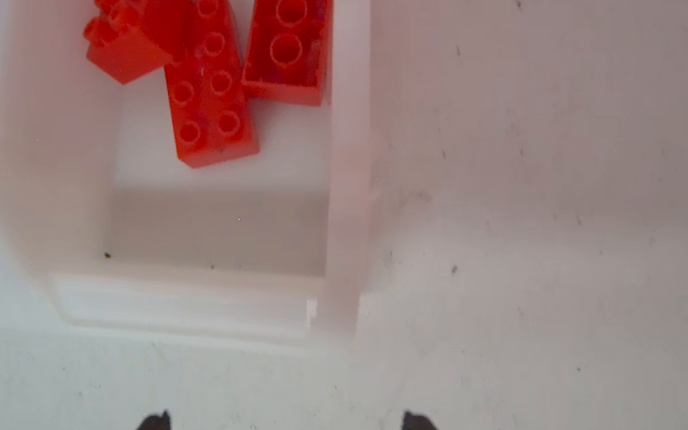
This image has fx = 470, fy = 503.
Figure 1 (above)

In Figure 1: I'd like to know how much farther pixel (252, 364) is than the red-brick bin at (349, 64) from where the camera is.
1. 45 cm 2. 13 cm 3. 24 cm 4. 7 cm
4

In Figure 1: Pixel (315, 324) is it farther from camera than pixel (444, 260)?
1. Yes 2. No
2

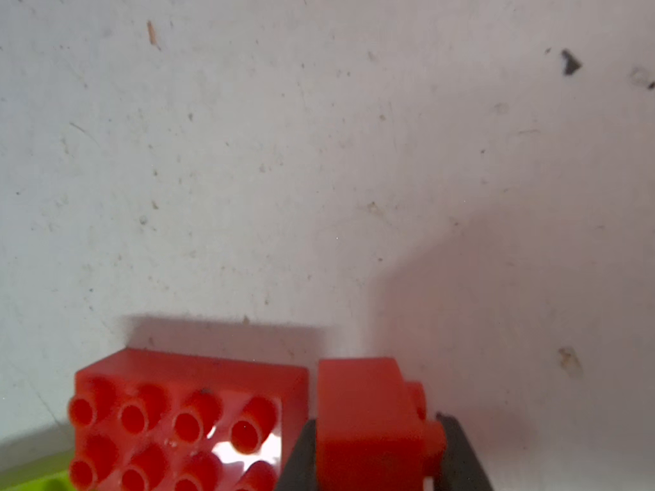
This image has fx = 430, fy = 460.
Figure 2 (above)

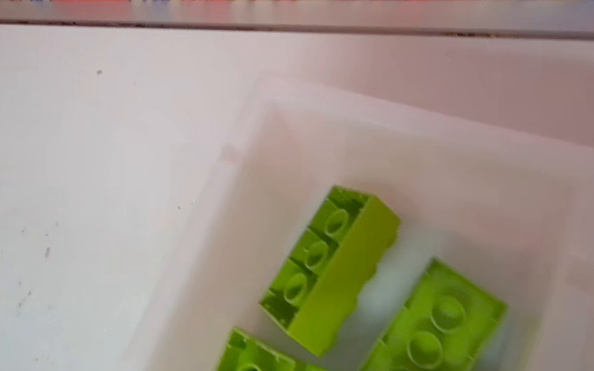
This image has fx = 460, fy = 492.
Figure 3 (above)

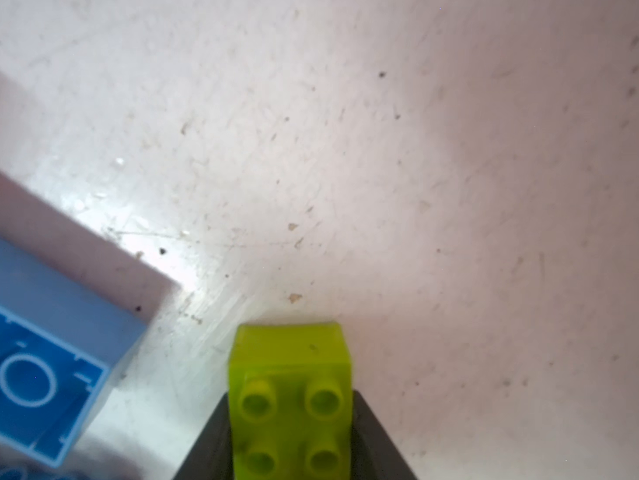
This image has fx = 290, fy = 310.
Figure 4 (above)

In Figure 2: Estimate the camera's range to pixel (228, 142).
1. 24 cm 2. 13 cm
2

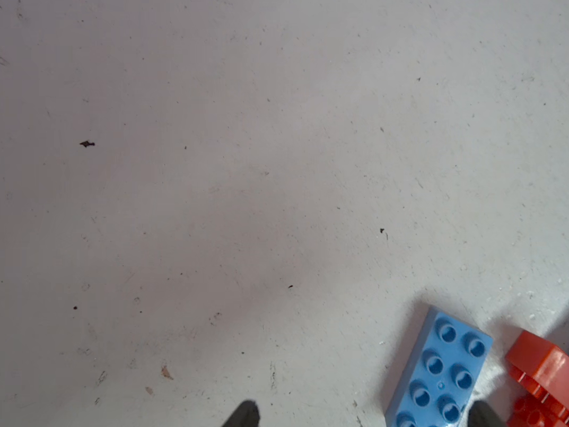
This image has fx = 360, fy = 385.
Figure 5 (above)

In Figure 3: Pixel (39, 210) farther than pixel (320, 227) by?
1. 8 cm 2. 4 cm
1

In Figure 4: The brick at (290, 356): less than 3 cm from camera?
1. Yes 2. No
2

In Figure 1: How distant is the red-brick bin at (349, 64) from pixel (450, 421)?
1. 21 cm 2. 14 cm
2

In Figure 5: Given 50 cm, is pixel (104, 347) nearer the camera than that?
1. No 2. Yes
2

